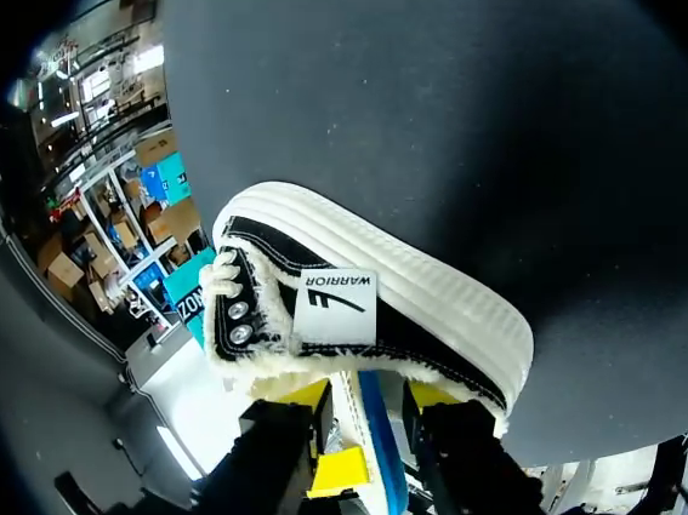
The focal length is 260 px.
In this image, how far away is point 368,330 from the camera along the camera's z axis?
101 mm

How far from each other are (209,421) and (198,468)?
76.1 centimetres

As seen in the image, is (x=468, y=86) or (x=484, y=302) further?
(x=484, y=302)

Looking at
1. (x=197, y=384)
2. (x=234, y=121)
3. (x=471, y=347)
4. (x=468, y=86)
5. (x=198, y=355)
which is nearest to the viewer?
(x=468, y=86)

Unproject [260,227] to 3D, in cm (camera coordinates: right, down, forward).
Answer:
(-5.1, -1.9, 14.9)

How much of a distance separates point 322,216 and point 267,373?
86 mm

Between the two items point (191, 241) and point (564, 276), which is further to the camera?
point (191, 241)

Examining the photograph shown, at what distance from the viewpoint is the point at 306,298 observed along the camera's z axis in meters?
0.115

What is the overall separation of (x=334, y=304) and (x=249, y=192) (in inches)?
4.29

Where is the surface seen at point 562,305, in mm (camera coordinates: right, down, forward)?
(91, 18, 77)

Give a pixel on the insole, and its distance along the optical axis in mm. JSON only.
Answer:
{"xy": [375, 429], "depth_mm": 97}

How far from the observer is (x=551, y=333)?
0.281ft

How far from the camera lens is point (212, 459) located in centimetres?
222.5

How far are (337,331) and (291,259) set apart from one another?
49 millimetres

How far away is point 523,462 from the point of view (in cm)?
14.9

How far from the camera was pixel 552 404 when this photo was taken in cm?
9.9

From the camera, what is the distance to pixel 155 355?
2888 millimetres

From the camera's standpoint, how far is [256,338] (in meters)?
0.106
